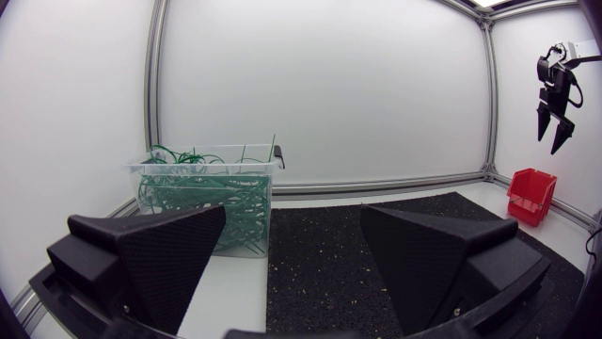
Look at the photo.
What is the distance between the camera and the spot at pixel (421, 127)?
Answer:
Somewhere near 64.6 centimeters.
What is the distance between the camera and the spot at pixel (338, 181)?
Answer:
Somewhere near 65.1 centimeters.
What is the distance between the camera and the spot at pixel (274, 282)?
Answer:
Somewhere near 26.7 centimeters.
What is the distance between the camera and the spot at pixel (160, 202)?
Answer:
Somewhere near 29.9 centimeters.
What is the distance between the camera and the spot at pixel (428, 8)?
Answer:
Somewhere near 55.5 centimeters.
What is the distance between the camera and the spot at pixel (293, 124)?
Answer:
Somewhere near 61.4 centimeters.
